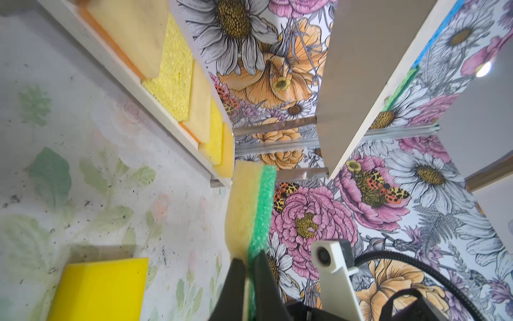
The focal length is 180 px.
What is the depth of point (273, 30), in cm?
50.9
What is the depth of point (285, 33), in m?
0.516
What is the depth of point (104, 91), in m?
0.224
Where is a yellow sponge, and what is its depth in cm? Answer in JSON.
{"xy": [170, 87], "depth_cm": 22.4}
